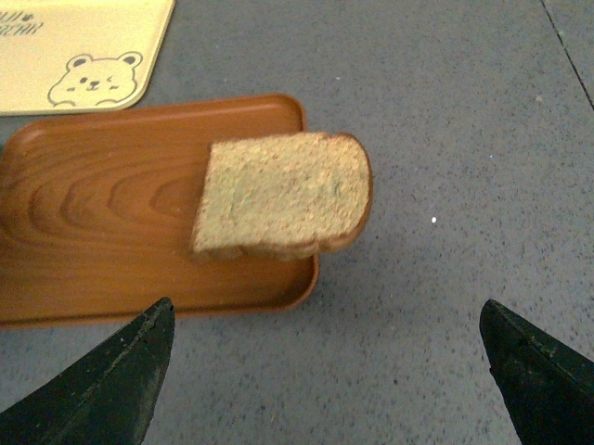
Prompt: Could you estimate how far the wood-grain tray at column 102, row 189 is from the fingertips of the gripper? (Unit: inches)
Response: 12.7 inches, roughly.

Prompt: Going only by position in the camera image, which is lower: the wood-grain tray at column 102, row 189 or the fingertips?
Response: In the camera image, the fingertips appear lower than the wood-grain tray at column 102, row 189.

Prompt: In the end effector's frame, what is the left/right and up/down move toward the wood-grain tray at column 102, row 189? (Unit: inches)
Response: Move the gripper 7.7 inches to the left and 3.0 inches down.

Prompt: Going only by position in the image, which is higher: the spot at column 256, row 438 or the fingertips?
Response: In the image, the fingertips appear higher than the spot at column 256, row 438.

